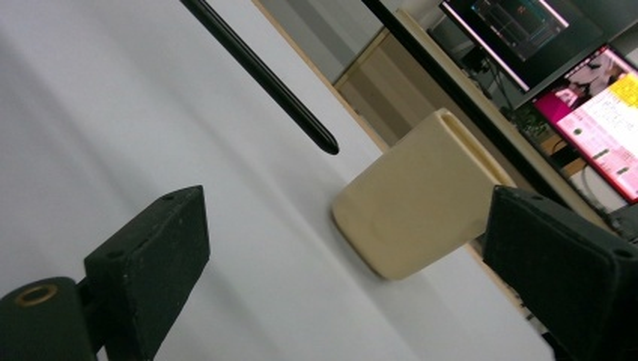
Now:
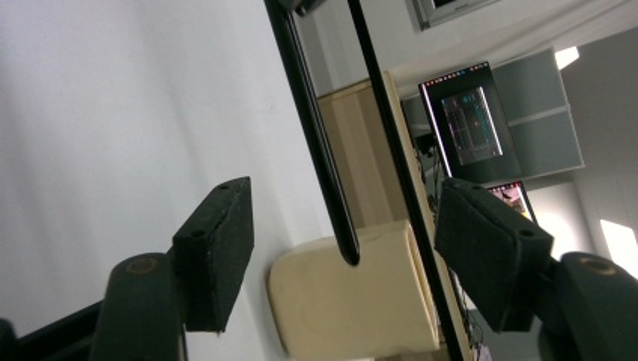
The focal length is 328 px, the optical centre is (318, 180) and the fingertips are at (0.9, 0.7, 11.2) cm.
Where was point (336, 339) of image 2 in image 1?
[414, 240]
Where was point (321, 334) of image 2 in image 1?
[398, 241]
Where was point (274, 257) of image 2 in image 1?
[333, 196]
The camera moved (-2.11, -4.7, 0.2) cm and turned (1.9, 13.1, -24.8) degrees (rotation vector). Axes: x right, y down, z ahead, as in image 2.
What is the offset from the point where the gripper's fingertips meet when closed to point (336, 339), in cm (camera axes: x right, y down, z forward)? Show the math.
In image 1: (414, 240)
Lens distortion: small
With the camera's turn undone = (414, 240) rotated by (-1.9, -13.1, 24.8) degrees = (304, 267)
Disparity in y = 267 − 339 = -72 px
Pixels from centre = 267 − 180 = 87 px
Depth = (focal length × move down − pixels from centre × move ahead) ÷ disparity = (328 × (-4.7) − 87 × 0.2) ÷ (-72) = (-1541.6 − 17.4) ÷ (-72) = -1559 ÷ (-72) = 21.7 cm
Right of the camera = (x − centre x) × depth ÷ focal length = (336 − 318) × 21.7 ÷ 328 = 1.2 cm
Down from the camera = (y − centre y) × depth ÷ focal length = (339 − 180) × 21.7 ÷ 328 = 10.5 cm
Offset = (right, down, depth) − fingertips = (1.2, 10.5, 21.7) − (0.9, 0.7, 11.2) = (0.3, 9.8, 10.5) cm
Between the fingers? no
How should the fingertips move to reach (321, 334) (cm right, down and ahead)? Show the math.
In image 1: (398, 241)
Lens distortion: small
With the camera's turn undone = (398, 241) rotated by (-1.9, -13.1, 24.8) degrees = (289, 263)
Disparity in y = 263 − 334 = -71 px
Pixels from centre = 263 − 180 = 83 px
Depth = (focal length × move down − pixels from centre × move ahead) ÷ disparity = (328 × (-4.7) − 83 × 0.2) ÷ (-71) = (-1541.6 − 16.6) ÷ (-71) = -1558.2 ÷ (-71) = 21.9 cm
Right of the camera = (x − centre x) × depth ÷ focal length = (321 − 318) × 21.9 ÷ 328 = 0.2 cm
Down from the camera = (y − centre y) × depth ÷ focal length = (334 − 180) × 21.9 ÷ 328 = 10.3 cm
Offset = (right, down, depth) − fingertips = (0.2, 10.3, 21.9) − (0.9, 0.7, 11.2) = (-0.7, 9.6, 10.7) cm
Between the fingers? no
